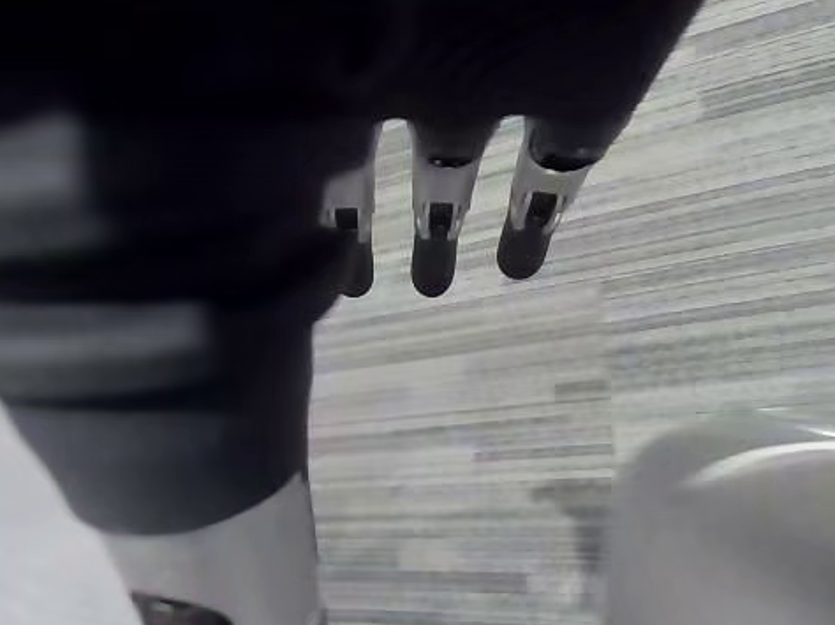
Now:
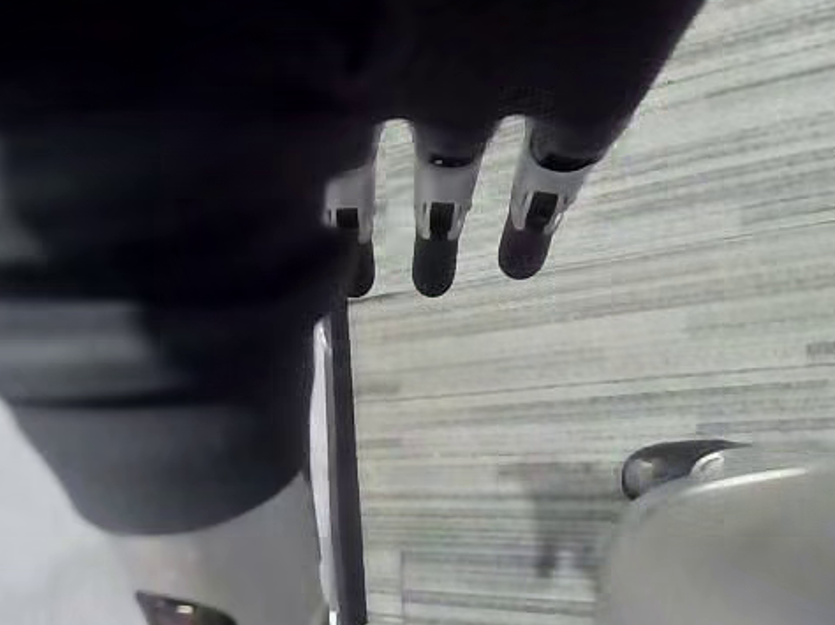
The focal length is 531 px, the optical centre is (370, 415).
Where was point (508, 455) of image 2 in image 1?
[333, 481]
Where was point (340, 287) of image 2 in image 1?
on the gripper
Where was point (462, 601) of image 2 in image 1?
hidden
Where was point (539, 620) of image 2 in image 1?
out of view
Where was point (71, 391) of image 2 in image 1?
on the gripper
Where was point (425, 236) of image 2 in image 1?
on the gripper
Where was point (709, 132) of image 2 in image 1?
[485, 209]
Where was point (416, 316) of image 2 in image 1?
hidden
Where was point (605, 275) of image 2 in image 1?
[407, 326]
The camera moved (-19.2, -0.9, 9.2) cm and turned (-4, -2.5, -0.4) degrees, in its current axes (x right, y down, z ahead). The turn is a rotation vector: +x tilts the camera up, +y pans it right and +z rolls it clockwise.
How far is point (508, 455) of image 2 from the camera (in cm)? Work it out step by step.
In image 1: (333, 481)
Lens distortion: small
Corrected for the turn = (333, 481) rotated by (4, 2.5, 0.4) degrees = (356, 443)
Shift in x = 356 - 508 = -152 px
Pixels from centre = 356 - 370 = -14 px
Depth = (focal length · move right - pixels from centre · move ahead) / shift = (531 · (-19.2) - (-14) · 9.2) / (-152) = (-10195.2 - (-128.8)) / (-152) = -10066.4 / (-152) = 66.2 cm
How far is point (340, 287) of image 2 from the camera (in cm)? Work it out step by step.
In image 1: it moves with the camera, so can't triangulate
Estimated depth ≈ 6.8 cm
